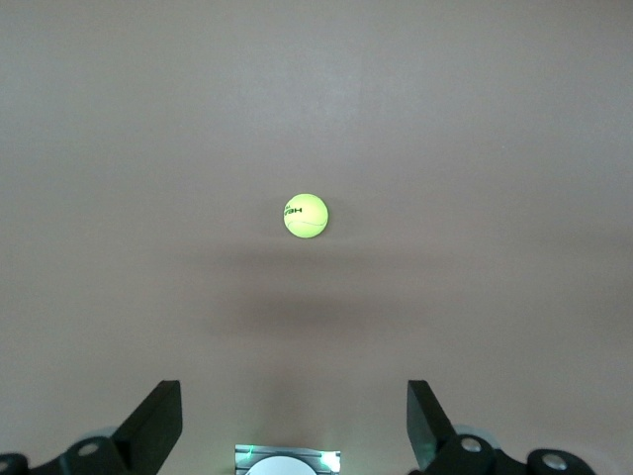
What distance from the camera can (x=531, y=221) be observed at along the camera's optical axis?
23.54 inches

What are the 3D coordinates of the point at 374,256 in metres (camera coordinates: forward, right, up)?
(0.616, 0.088, -0.024)

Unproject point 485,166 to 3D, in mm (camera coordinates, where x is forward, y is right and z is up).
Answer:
(582, 253, 115)

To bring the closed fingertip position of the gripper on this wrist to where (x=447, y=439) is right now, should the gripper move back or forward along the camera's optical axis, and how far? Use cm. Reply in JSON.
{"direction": "back", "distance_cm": 5.3}

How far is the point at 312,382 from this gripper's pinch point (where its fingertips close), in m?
0.533

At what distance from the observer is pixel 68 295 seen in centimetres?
64.0

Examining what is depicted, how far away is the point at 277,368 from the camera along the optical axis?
2.168 feet

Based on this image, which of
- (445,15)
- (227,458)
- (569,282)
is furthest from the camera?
(227,458)

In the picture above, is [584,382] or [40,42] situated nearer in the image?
[40,42]

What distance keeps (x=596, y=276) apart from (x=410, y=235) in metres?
0.312

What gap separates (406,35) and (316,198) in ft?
0.873

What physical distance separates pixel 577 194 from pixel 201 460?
79.1 centimetres

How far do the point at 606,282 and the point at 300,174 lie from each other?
0.525 meters

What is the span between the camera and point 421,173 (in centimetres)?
58.7

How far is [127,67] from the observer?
1.842 feet

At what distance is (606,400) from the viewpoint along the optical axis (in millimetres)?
661

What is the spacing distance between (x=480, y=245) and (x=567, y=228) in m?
0.138

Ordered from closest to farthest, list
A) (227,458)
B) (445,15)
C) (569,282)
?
(445,15) → (569,282) → (227,458)

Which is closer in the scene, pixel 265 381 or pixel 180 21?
pixel 180 21

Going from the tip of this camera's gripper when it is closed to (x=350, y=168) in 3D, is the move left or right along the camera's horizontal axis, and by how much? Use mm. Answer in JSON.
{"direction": "right", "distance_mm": 58}

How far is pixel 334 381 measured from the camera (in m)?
0.664

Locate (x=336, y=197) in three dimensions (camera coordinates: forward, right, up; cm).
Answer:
(59.8, 2.7, 6.9)

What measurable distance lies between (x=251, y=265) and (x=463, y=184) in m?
0.357

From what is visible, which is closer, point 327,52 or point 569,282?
point 327,52

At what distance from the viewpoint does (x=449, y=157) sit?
581 millimetres

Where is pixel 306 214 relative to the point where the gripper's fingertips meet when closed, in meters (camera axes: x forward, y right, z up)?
(0.383, -0.009, 0.102)

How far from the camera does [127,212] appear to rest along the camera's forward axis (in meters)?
0.609
